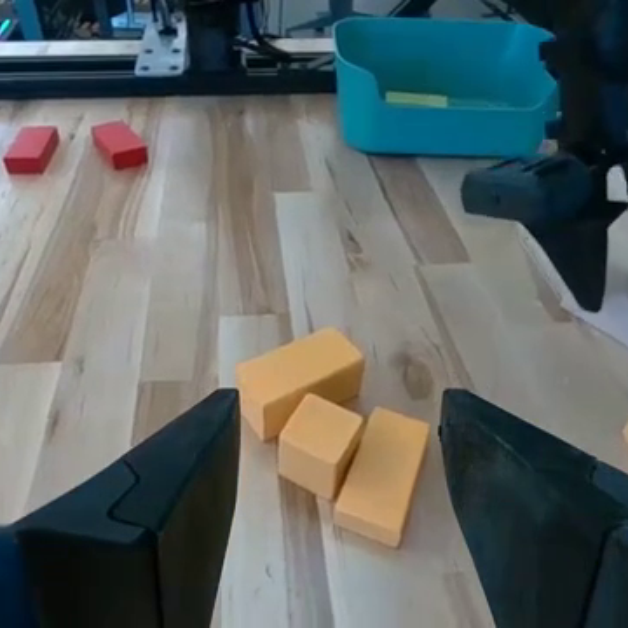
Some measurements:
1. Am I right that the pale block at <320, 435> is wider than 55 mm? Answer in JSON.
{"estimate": false}
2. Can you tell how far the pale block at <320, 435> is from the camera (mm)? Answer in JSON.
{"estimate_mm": 248}
